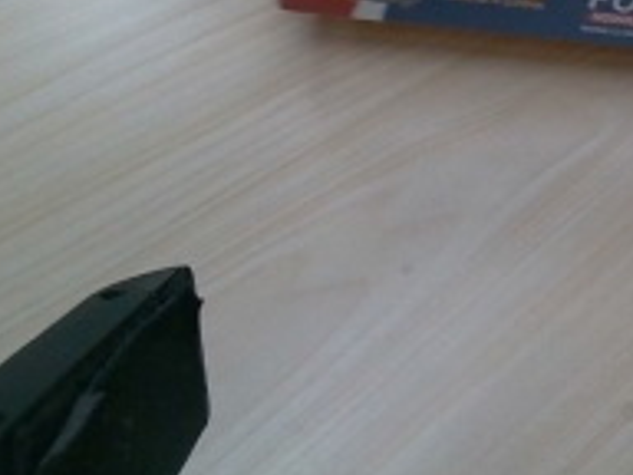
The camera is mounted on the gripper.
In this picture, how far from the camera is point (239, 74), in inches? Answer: 10.9 in.
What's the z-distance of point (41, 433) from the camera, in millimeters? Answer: 67 mm.
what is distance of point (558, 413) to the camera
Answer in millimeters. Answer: 210 mm.
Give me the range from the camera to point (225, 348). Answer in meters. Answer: 0.225 m.
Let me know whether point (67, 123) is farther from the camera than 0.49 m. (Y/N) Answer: N.
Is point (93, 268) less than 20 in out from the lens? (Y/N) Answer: Y.
